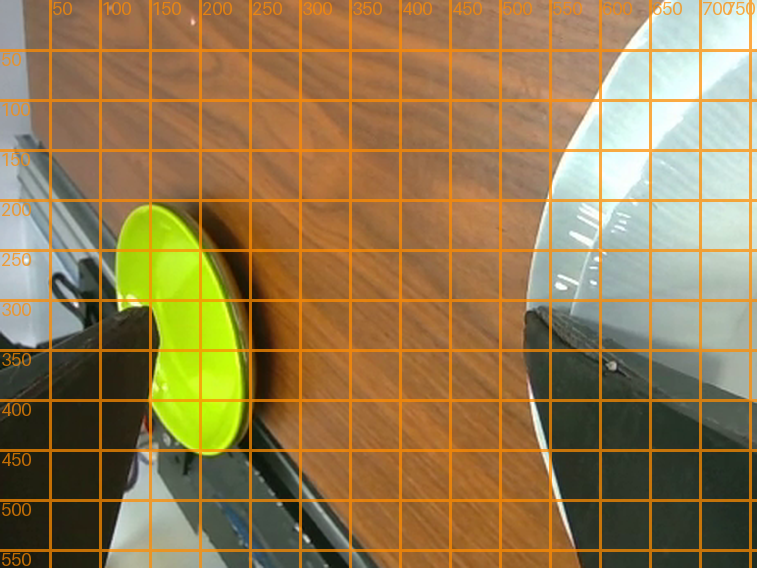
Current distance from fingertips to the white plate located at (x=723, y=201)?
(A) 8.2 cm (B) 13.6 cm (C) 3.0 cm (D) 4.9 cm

(A)

